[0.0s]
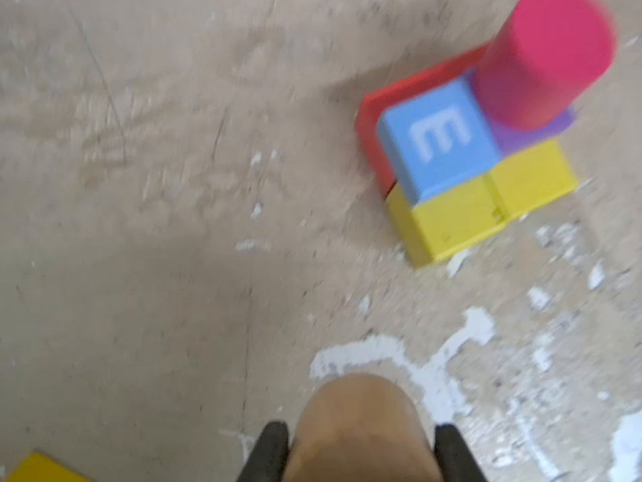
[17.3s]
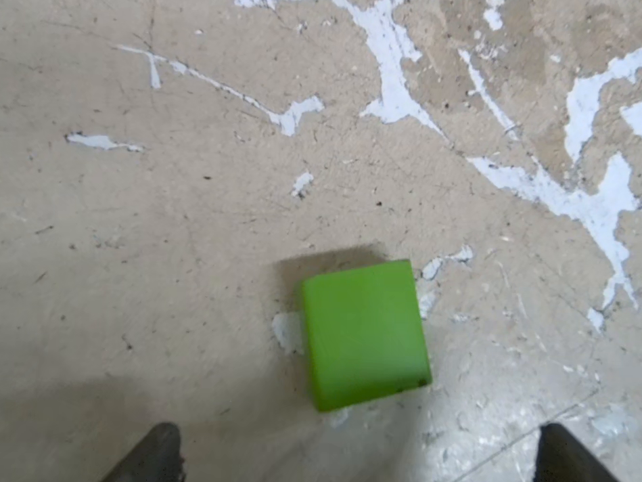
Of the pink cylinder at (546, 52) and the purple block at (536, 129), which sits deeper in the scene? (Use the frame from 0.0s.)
The purple block
